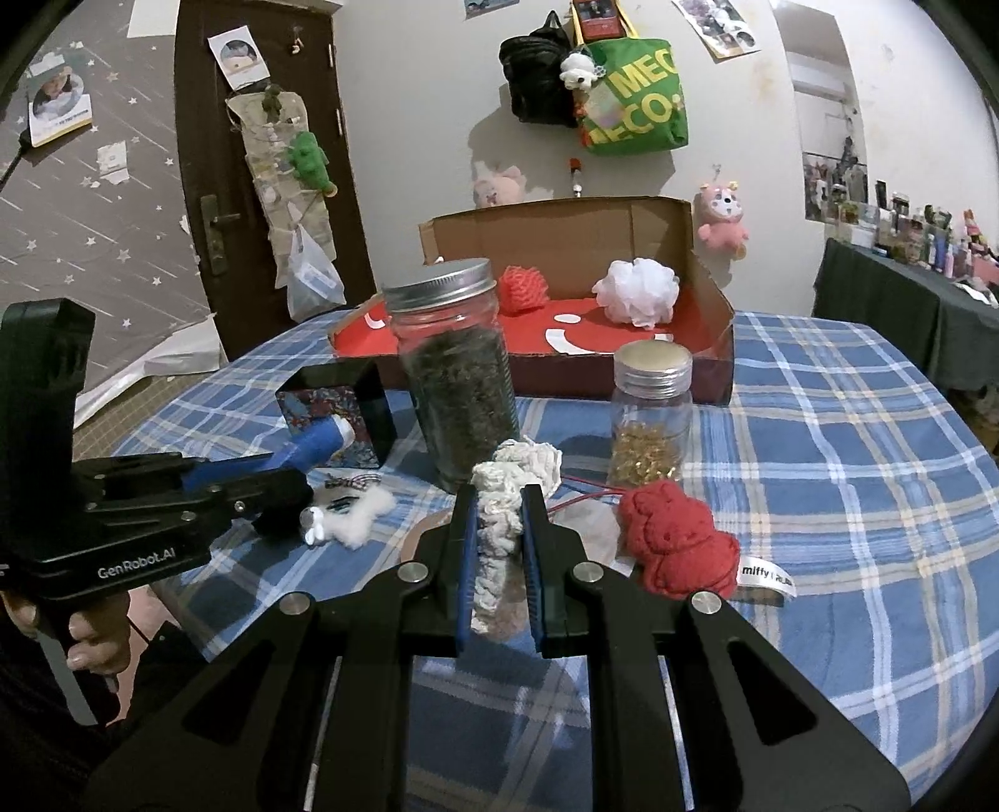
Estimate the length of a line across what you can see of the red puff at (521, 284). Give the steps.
Real size ≈ 6.0 cm
Opposite edges: (520, 266), (525, 314)
Size in pixels = √((525 − 520)² + (314 − 266)²) = 48 px
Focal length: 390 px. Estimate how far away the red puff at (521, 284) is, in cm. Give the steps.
Distance = focal length × real size / size in pixels = 390 × 6.0 / 48 = 48.8 cm
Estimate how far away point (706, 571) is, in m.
0.123
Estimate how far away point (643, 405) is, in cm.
17.4
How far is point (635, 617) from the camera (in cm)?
5.9
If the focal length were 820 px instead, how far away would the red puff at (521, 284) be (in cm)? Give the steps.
Distance = focal length × real size / size in pixels = 820 × 6.0 / 48 = 102.5 cm
